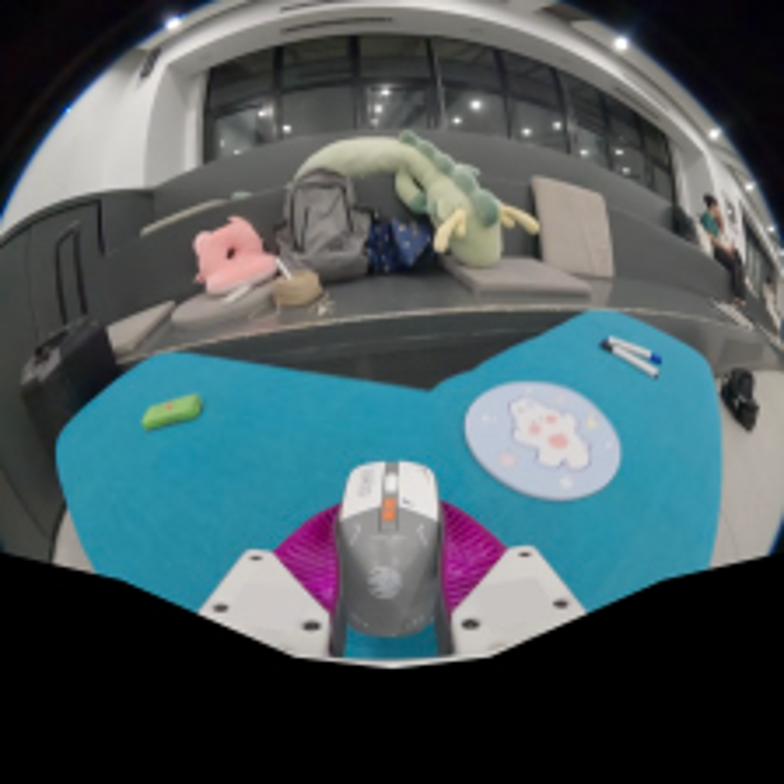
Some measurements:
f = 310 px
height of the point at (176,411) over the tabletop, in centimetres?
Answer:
2.0 cm
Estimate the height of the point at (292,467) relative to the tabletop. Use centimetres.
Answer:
0.0 cm
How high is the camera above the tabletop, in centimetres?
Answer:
23.1 cm
